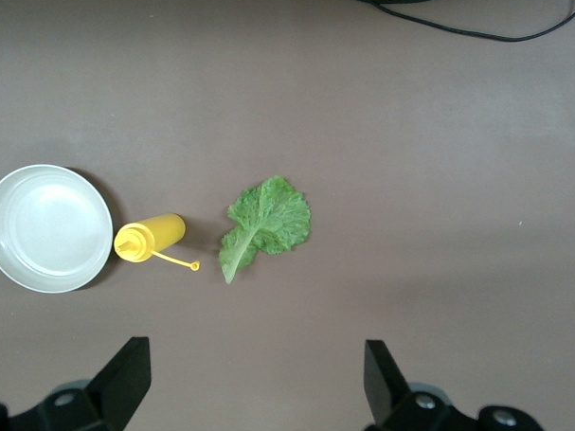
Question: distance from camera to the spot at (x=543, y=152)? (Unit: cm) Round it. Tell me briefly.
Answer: Somewhere near 56 cm.

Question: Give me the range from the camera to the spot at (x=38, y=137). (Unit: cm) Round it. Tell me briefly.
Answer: Maybe 56 cm.

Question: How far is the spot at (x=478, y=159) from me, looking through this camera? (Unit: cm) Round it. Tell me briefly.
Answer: The camera is 56 cm from the spot at (x=478, y=159).

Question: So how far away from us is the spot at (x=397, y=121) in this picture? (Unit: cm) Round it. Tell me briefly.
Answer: It's roughly 55 cm from the lens.

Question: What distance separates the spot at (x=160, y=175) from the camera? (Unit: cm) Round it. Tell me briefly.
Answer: I'd say 56 cm.

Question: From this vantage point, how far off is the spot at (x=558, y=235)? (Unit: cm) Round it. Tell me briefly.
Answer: The depth is 57 cm.

